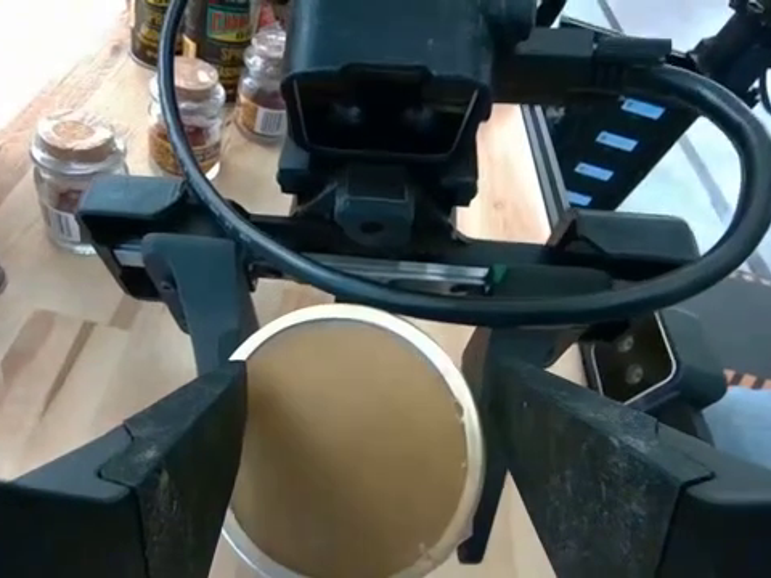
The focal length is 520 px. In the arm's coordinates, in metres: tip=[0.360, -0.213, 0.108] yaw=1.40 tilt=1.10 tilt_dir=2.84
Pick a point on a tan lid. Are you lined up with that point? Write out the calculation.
Tan lid: at (352, 434)
Where the gripper would land if lowered straight down: (363, 383)
Gap right in the image ≈ -0.001 m
Gap up in the image ≈ -0.008 m
Image right, in the arm's axes = (cos(yaw), sin(yaw)) = (cos(1.40), sin(1.40)) = (0.170, 0.985)
Image up, in the arm's axes = (-sin(yaw), cos(yaw)) = (-0.985, 0.170)
Move = gap right * image right + gap up * image up = -0.001 * (0.170, 0.985) + (-0.008) * (-0.985, 0.170) = (0.008, -0.002) m
New position = tip + move = (0.360, -0.213) + (0.008, -0.002) = (0.368, -0.215) m
Distance to move = sqrt(0.008^2 + (-0.002)^2) = 0.008 m
Lined up (within 0.02 m)? 0.008 < 0.02, so yes
